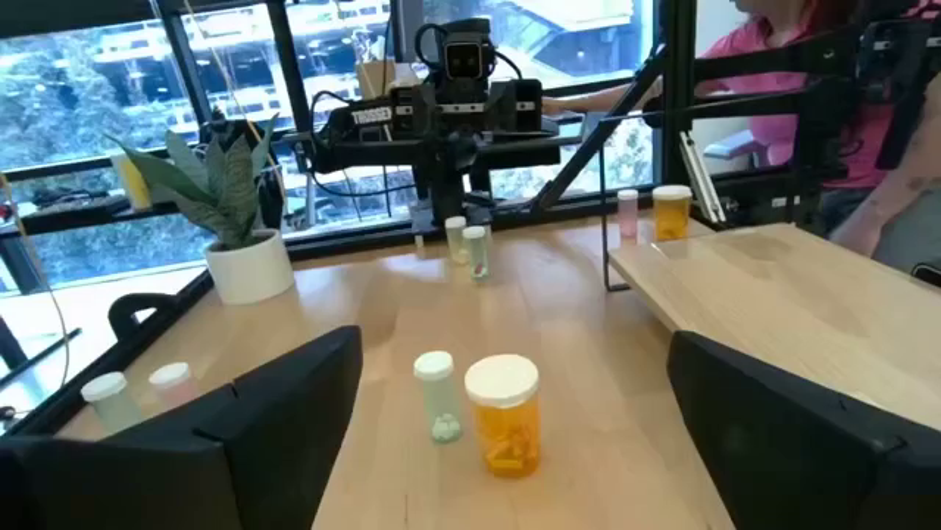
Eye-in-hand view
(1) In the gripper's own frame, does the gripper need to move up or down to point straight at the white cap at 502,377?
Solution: Down.
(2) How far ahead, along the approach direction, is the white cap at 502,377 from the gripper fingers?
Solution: 6.2 inches.
